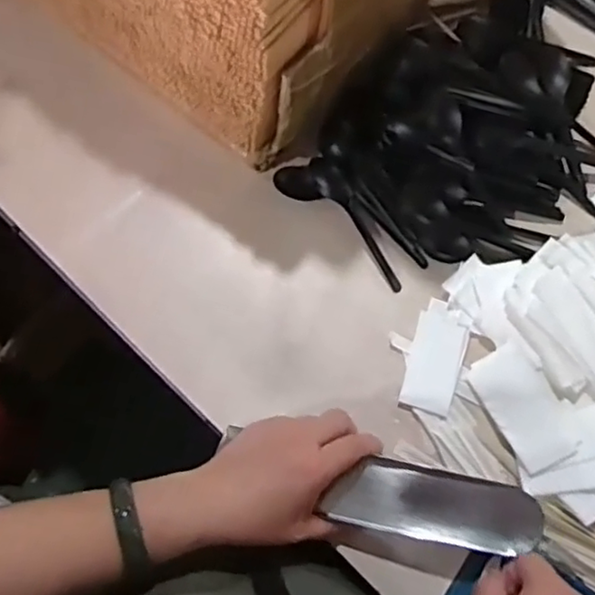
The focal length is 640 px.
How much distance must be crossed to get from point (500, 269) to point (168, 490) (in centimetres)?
33.1

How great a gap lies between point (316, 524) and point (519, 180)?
35.5 cm

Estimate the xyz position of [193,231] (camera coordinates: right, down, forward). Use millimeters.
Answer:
(-99, -63, 603)

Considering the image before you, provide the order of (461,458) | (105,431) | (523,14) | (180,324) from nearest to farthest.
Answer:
(461,458)
(180,324)
(523,14)
(105,431)

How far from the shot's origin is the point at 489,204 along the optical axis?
57.7 cm

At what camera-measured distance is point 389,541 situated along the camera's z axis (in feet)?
1.656

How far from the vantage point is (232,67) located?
48.7 centimetres

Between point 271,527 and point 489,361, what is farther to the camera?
point 489,361

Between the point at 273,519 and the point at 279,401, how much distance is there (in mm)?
108

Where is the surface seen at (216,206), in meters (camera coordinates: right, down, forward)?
(-0.077, -0.087, 0.605)

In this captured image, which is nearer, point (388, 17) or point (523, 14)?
point (388, 17)

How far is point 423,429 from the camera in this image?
0.529m

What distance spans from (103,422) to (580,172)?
0.791 metres

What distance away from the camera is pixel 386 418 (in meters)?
0.534

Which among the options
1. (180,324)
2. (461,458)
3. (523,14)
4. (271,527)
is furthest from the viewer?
(523,14)

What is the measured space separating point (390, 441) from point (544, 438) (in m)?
0.123

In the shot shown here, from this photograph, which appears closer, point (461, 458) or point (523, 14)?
point (461, 458)

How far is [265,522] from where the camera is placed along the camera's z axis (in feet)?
1.495

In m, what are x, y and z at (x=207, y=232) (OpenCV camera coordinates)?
(-0.085, -0.061, 0.602)

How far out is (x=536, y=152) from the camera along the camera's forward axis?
58.9cm

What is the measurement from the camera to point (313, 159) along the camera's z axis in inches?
23.51

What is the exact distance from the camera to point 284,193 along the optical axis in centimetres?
59.1

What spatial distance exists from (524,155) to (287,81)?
0.240 metres
